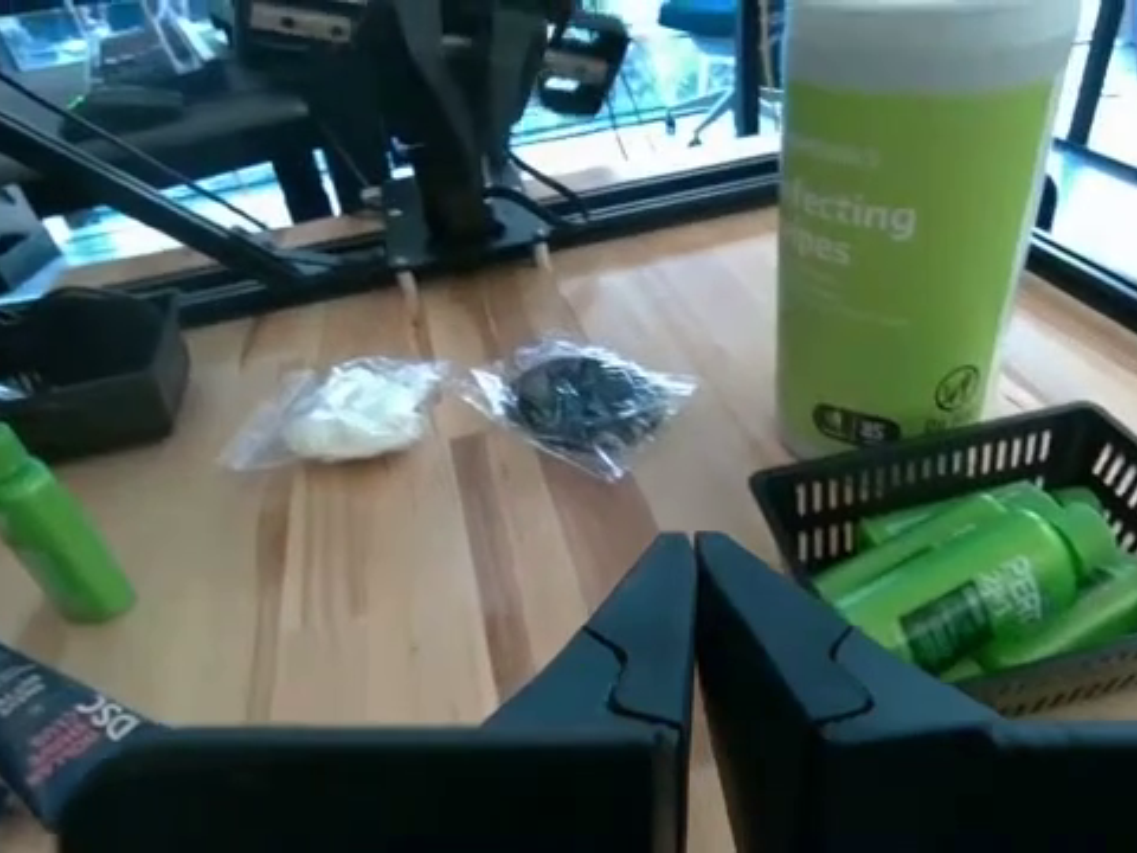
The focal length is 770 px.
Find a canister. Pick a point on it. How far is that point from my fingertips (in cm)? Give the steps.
Where the fingertips would meet: at (702, 556), depth ≈ 10.9 cm
Canister: at (915, 214), depth ≈ 28.6 cm
Forward = object depth − fingertip depth = 28.6 − 10.9 = 17.7 cm
Right of the fingertips ≈ 9.7 cm
Down from the fingertips ≈ -9.7 cm
Total distance = √(forward² + right² + down²) = √(17.7² + 9.7² + (-9.7)²) = 22.4 cm
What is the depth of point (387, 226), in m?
0.632
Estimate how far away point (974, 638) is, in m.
0.249
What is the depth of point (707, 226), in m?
0.636
